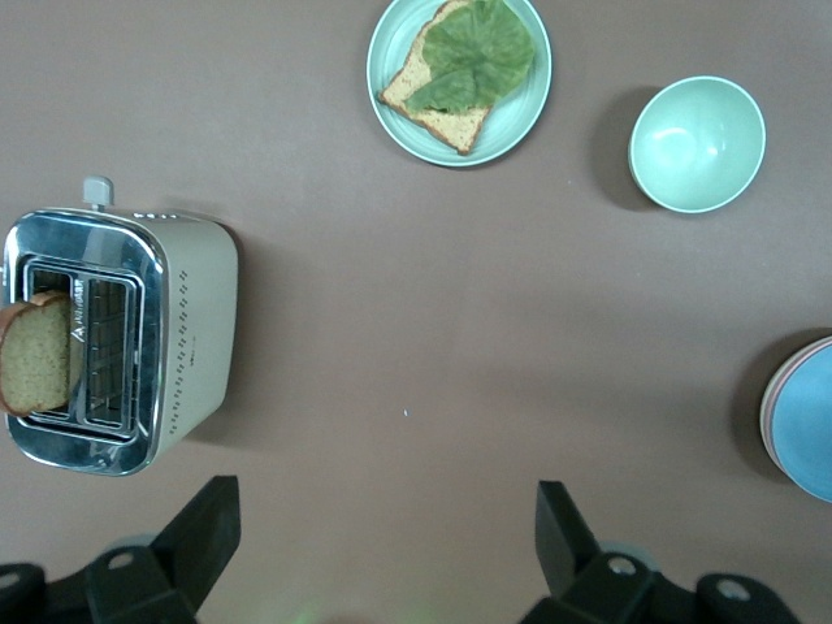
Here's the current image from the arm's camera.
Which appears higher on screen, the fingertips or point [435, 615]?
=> the fingertips
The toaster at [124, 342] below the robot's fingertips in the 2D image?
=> no
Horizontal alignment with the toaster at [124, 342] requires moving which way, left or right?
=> left
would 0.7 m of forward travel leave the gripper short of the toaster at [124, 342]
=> no
